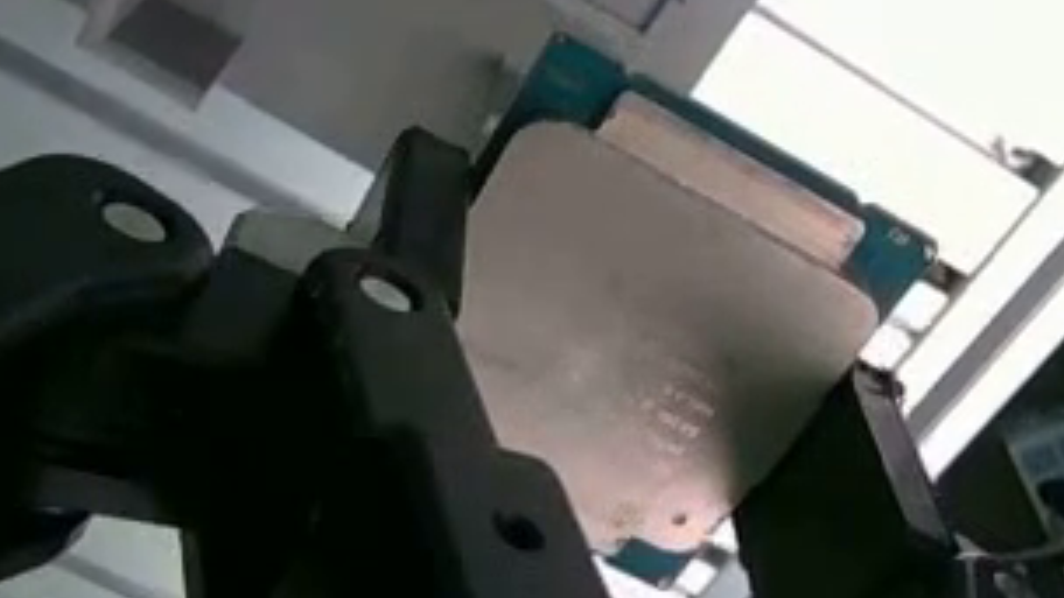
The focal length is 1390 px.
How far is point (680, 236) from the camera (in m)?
0.135
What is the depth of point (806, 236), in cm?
13.7
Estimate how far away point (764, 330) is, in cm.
14.0
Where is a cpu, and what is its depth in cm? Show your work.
Position in the image: (659, 326)
Edge pixels: (478, 160), (802, 426)
Size in the image = sqrt((802 - 478)**2 + (426 - 160)**2) = 419 px
Real size ~ 4.4 cm
Depth = focal length * real size / size in the image = 1390 * 4.4 / 419 = 14.6 cm
